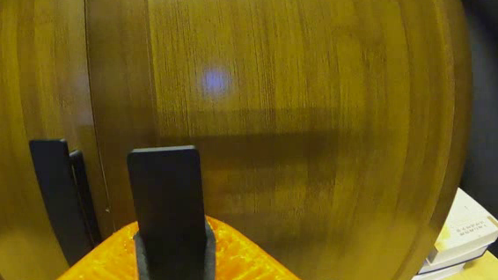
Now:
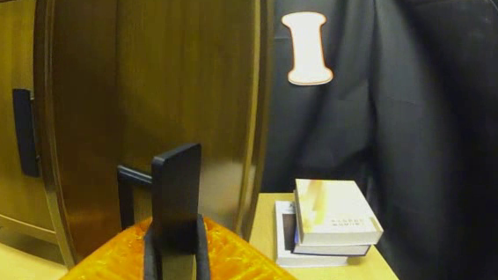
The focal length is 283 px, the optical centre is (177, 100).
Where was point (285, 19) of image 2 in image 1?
hidden
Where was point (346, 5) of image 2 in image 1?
out of view
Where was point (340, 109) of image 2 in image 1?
hidden
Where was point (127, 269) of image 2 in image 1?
on the gripper
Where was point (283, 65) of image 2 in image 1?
hidden
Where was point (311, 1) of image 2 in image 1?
out of view
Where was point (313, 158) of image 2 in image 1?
hidden
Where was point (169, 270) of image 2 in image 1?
on the gripper
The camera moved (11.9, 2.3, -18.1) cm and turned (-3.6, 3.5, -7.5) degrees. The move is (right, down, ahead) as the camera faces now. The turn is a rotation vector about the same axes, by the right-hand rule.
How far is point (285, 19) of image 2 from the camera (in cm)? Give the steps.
Same point in image 1: hidden, so can't triangulate
Estimated depth ≈ 102.8 cm
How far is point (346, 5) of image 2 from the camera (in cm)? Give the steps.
Same point in image 1: out of view, so can't triangulate
Estimated depth ≈ 97.1 cm
